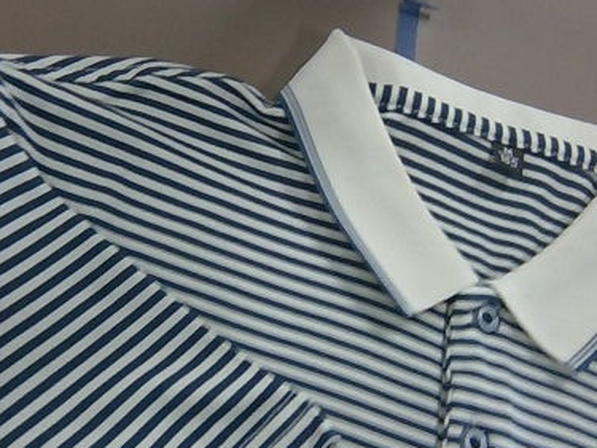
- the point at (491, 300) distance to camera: 28.5 cm
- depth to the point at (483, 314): 28.2 cm
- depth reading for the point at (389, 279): 27.1 cm
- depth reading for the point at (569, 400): 28.4 cm
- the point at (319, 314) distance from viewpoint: 26.4 cm
